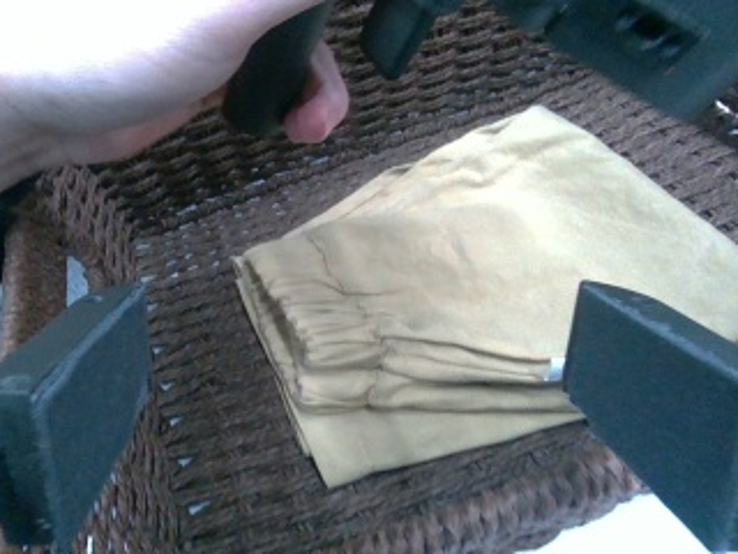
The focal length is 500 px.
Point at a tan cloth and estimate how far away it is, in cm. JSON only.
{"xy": [411, 296], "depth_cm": 25.7}
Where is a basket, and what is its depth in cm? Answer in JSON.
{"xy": [215, 490], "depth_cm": 22.9}
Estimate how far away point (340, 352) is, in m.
0.214
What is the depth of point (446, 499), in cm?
20.9
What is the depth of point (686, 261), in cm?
23.2
